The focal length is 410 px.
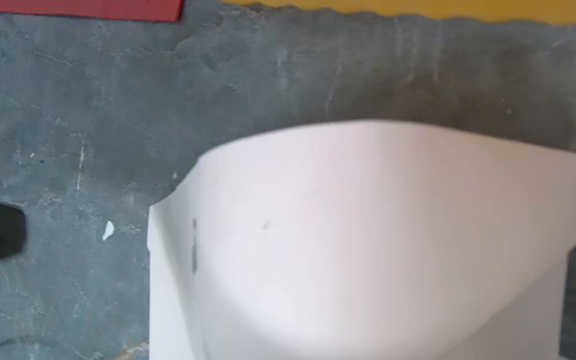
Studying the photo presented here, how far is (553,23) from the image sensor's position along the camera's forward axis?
0.301 ft

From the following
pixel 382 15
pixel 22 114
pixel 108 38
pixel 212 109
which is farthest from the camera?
pixel 22 114

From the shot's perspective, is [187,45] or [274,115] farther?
[187,45]

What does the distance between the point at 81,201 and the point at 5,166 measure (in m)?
0.10

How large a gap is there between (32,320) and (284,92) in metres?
0.21

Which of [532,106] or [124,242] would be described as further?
[124,242]

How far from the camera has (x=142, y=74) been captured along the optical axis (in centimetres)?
21.6

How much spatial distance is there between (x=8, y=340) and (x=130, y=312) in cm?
13.2

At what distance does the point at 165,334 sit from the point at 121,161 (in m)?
0.08

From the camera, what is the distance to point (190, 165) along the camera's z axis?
186 millimetres

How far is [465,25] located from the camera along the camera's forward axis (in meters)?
0.11

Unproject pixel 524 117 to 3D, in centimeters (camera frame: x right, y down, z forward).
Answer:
(6.1, -1.5, 9.5)

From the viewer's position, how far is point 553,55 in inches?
3.59

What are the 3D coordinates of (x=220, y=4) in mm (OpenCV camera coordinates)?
(-25, -67, 181)

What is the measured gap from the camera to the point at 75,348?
23.8cm

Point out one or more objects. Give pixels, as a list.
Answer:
- pink envelope (376, 276)

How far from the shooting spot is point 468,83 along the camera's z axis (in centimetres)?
10.6

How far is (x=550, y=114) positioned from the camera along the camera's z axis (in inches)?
3.56
